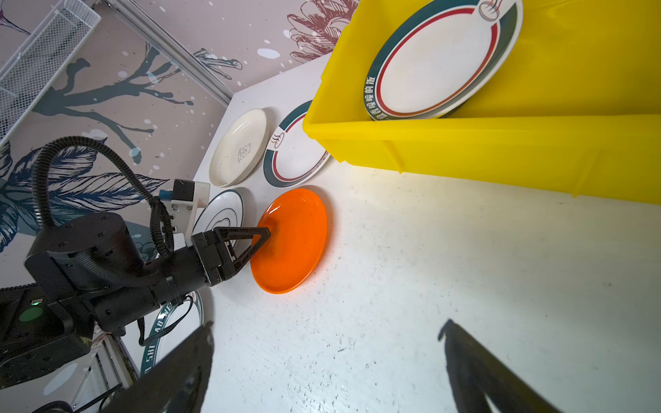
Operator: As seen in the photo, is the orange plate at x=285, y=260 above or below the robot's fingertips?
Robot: above
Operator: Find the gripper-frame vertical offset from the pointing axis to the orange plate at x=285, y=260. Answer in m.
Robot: 0.142 m down
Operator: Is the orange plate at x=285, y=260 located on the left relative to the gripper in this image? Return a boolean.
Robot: true
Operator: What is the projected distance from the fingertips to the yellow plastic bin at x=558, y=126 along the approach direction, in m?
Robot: approx. 0.077 m
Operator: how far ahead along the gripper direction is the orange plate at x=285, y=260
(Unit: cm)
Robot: approx. 21.4 cm
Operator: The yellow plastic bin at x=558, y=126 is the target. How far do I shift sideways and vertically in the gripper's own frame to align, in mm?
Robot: 136 mm to the right and 64 mm up
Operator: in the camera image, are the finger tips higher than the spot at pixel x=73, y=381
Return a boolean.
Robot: true
